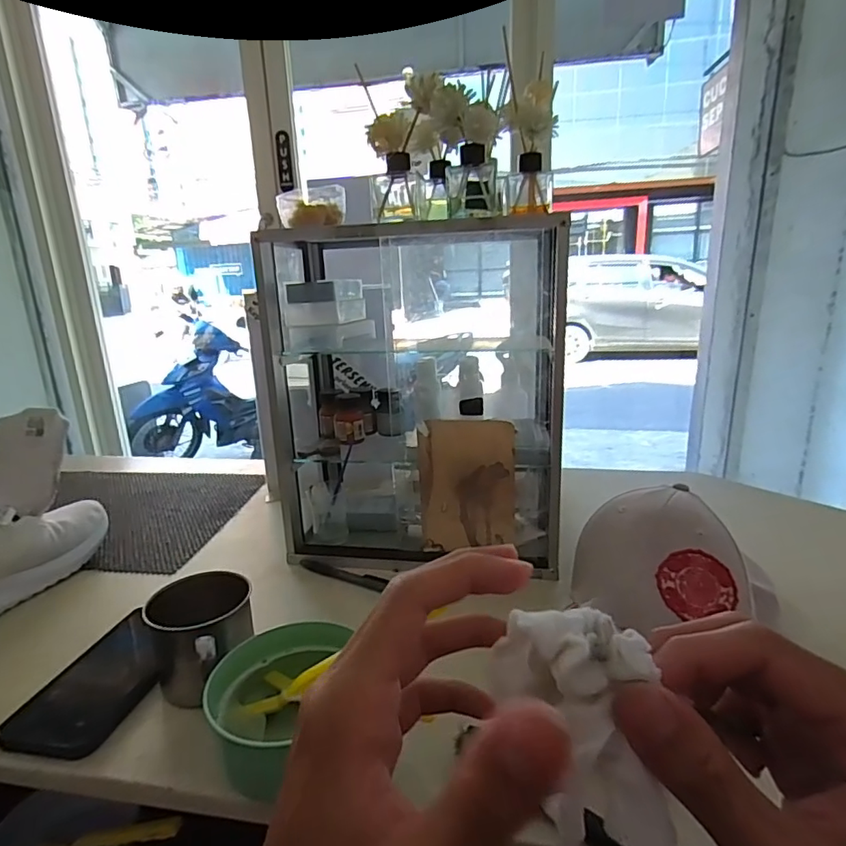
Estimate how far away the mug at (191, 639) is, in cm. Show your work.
Edge pixels: (198, 572), (197, 708)
Actual size ≈ 10.6 cm
Apparent size = √((198 − 197)² + (708 − 572)²) = 136 px
Focal length ≈ 520 px
Depth = focal length × actual size / apparent size = 520 × 10.6 / 136 = 40.5 cm
